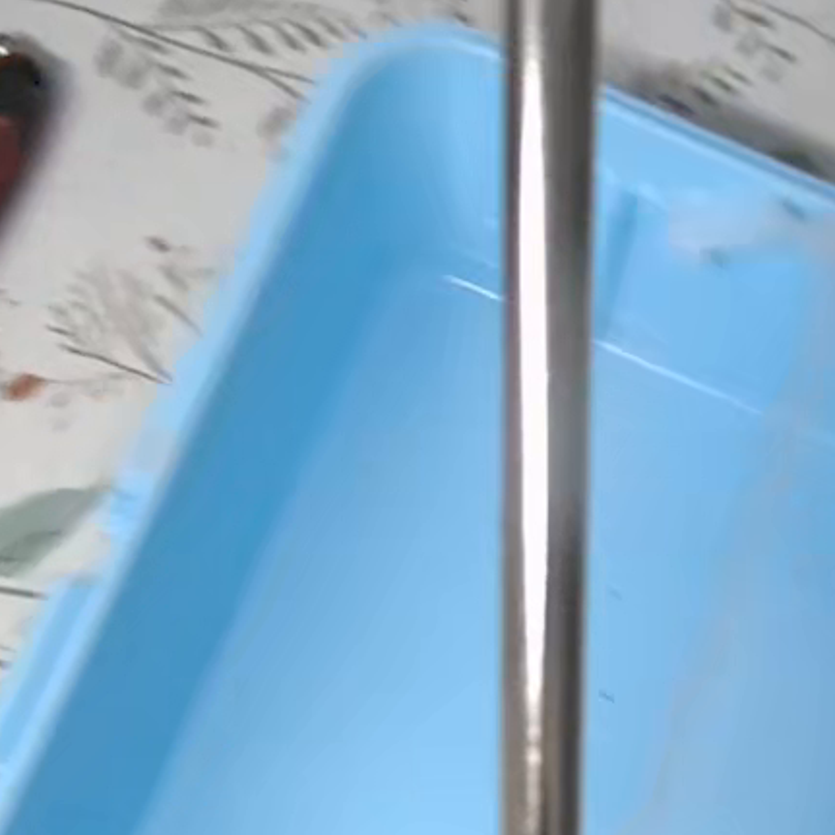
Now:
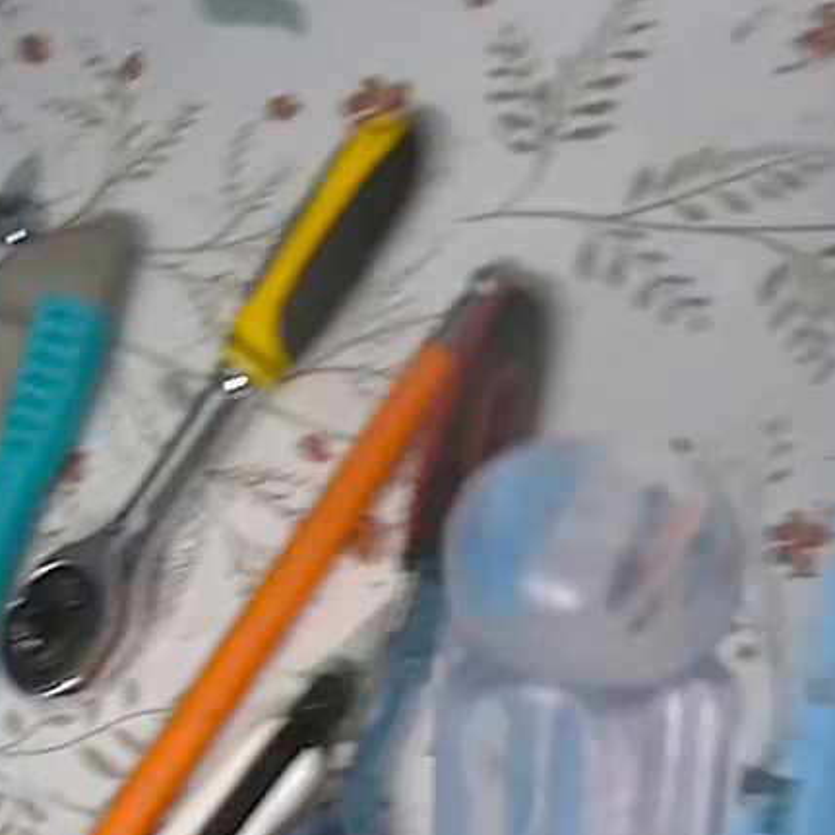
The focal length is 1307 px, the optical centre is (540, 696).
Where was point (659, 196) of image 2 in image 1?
[190, 20]
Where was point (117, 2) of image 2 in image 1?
out of view
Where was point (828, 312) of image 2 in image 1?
hidden
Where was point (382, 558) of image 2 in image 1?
out of view
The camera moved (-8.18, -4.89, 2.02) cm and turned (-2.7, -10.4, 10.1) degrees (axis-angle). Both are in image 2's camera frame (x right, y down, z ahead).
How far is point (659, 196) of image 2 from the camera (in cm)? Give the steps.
Match in image 1: (190, 20)
Lens distortion: small, but non-square pixels can throw off triangulation
Estimated depth ~ 30.2 cm
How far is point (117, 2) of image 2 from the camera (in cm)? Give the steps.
Match in image 1: out of view, so can't triangulate
Estimated depth ~ 33.0 cm
